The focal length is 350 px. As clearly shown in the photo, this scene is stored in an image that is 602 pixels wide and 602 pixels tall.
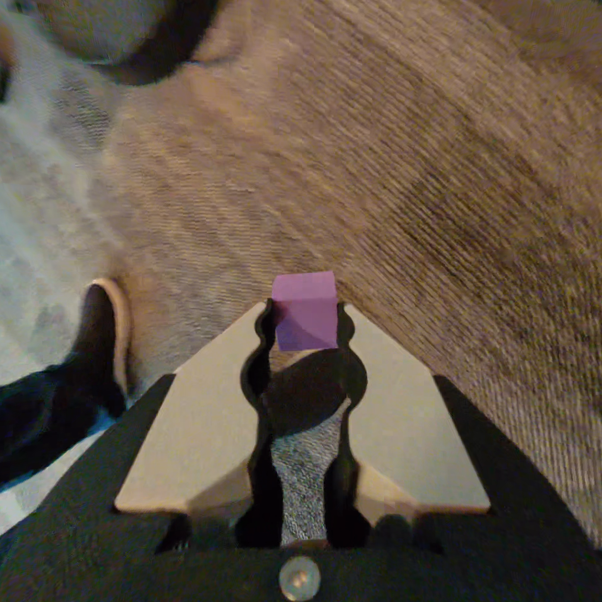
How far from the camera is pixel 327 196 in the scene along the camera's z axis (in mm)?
521

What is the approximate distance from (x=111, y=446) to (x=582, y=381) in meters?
0.51

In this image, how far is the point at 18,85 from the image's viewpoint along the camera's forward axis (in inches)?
31.01

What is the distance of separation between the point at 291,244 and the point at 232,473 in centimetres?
50.1

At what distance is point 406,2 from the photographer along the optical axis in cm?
46.0

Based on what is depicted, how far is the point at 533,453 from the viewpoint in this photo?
426mm

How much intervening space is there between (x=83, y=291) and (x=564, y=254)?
2.840 ft

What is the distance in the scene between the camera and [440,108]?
45.1 centimetres

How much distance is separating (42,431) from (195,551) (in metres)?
0.64

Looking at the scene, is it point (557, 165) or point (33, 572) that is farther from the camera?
point (557, 165)

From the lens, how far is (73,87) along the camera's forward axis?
0.72 m

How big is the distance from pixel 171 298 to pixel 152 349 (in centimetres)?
12.2

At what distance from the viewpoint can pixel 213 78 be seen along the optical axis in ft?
1.92

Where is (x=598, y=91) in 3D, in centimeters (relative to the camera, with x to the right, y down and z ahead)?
(31.1, -21.5, 38.6)

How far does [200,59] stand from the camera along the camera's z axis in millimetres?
591

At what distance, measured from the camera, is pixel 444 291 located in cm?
46.1

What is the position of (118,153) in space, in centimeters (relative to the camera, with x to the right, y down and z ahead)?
(-34.1, -26.8, 68.9)

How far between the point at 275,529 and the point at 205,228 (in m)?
0.55

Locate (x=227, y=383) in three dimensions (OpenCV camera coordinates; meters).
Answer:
(-0.019, 0.022, 0.088)
